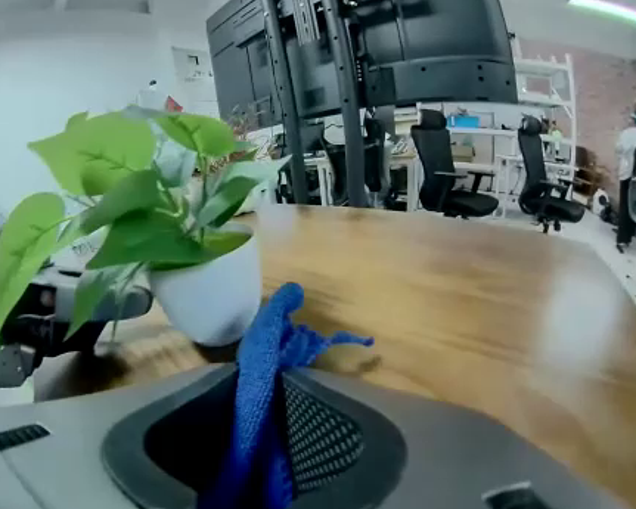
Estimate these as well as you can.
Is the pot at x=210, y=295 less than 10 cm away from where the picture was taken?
no
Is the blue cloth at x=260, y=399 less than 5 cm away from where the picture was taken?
no
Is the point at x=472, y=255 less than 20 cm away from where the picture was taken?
no
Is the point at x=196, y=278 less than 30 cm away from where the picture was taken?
yes
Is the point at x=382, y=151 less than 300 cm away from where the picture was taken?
yes
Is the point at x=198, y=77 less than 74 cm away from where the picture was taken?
no
